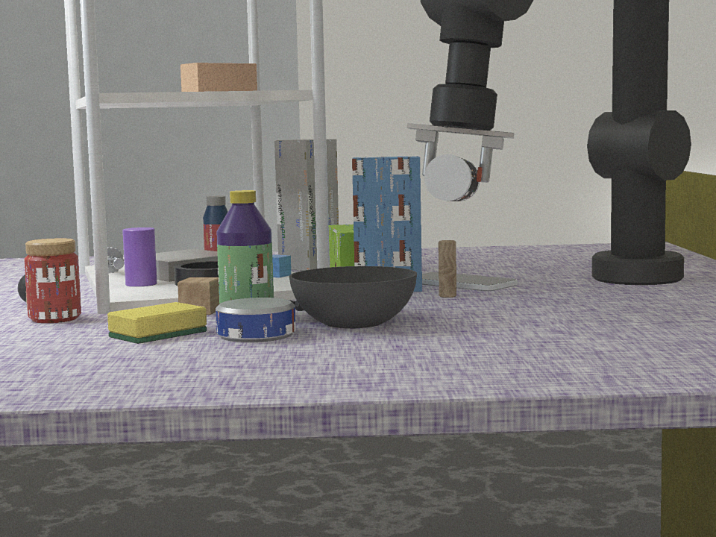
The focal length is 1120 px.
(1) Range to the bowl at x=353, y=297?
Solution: ~3.9 ft
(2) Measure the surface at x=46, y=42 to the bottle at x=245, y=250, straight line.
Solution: ~14.6 ft
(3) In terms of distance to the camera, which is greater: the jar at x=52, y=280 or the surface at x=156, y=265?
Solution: the surface at x=156, y=265
